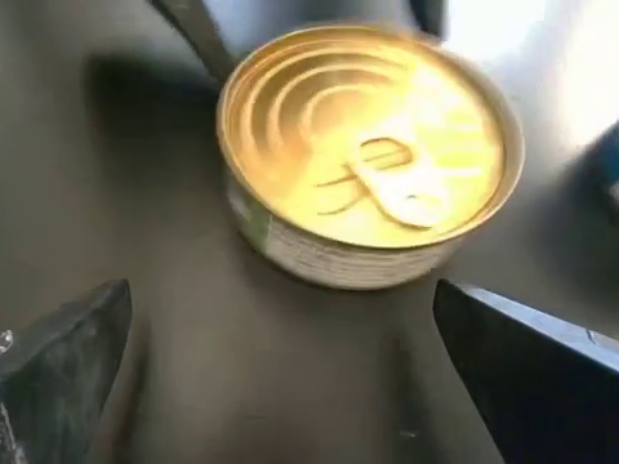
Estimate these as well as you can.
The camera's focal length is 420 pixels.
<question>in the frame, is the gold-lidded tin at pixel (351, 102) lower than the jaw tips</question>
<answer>no</answer>
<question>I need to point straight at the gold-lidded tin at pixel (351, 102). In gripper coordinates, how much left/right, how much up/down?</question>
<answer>right: 20 mm, up: 48 mm</answer>
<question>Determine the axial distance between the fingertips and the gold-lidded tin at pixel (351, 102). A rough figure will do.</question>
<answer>around 43 mm</answer>
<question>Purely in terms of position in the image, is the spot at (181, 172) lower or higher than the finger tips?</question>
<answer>higher</answer>
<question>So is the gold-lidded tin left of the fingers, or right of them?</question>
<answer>right</answer>
